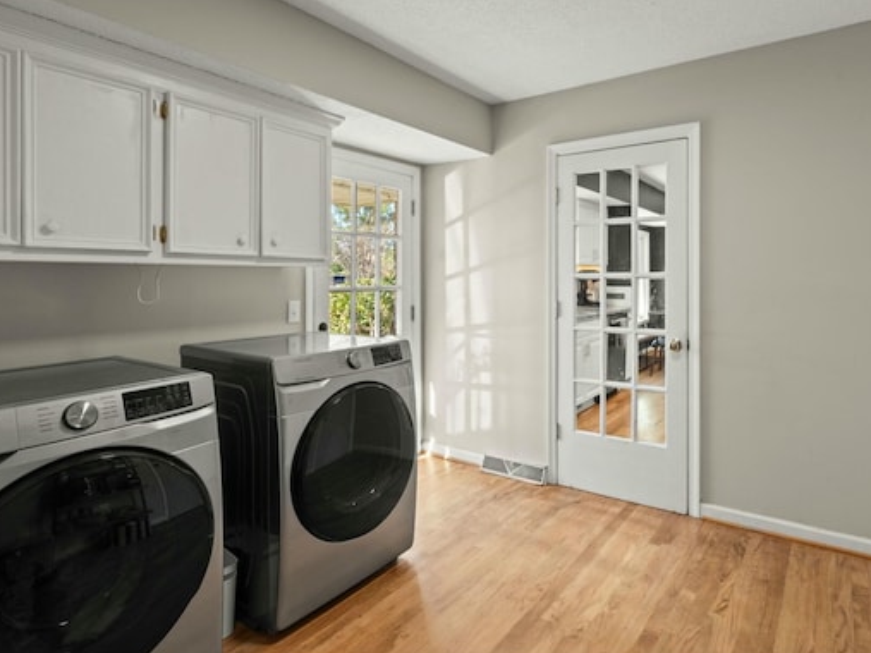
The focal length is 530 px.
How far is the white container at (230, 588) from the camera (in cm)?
184.4
